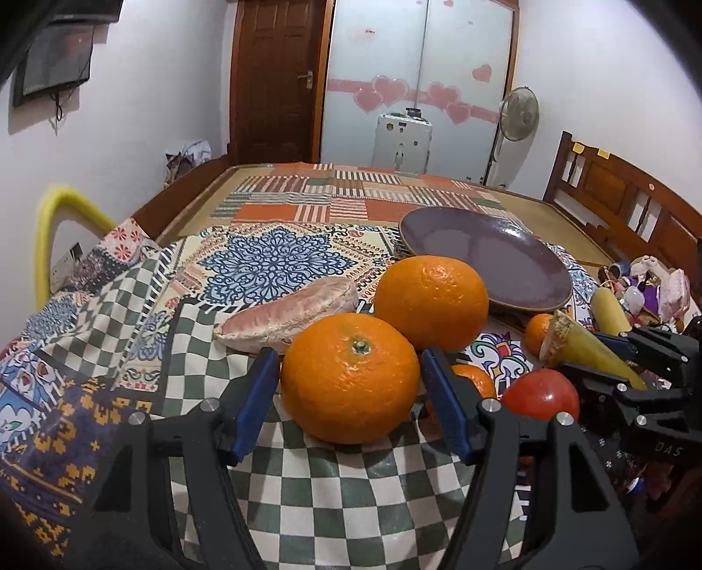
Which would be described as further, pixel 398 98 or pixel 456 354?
pixel 398 98

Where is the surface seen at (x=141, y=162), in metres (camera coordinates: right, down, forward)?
(-1.210, -0.693, 1.075)

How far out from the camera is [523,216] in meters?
1.017

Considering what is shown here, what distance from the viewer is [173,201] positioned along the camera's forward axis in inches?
25.70

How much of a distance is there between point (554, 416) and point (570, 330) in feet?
0.276

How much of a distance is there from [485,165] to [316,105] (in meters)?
1.480

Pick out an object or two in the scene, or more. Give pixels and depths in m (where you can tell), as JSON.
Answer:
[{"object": "cob", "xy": [584, 351]}, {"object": "large orange", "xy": [351, 377], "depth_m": 0.097}, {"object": "pink pomelo segment", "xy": [290, 316], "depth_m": 0.154}, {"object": "wooden headboard", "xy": [614, 193]}]

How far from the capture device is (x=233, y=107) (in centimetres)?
205.0

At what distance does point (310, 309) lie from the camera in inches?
6.27

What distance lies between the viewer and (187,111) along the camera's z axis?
1458 mm

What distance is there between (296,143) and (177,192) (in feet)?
6.641

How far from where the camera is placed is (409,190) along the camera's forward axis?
102.0 cm

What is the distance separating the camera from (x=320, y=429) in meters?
0.097

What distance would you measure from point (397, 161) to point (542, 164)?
3.483 ft

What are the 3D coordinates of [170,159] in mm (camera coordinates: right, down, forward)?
(-1209, -820, 1354)

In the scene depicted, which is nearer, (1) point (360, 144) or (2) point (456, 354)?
(2) point (456, 354)

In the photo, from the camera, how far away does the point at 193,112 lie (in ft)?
5.071
